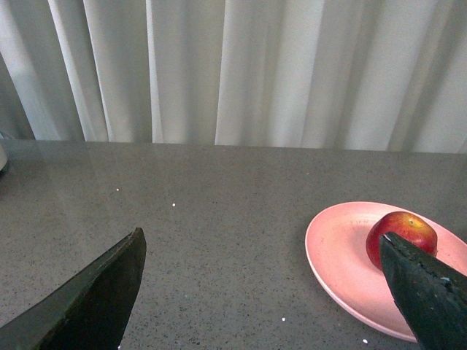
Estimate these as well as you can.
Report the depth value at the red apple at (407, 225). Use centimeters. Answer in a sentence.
It's roughly 35.3 cm from the lens.

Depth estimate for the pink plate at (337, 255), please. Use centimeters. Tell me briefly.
About 40.8 cm from the camera.

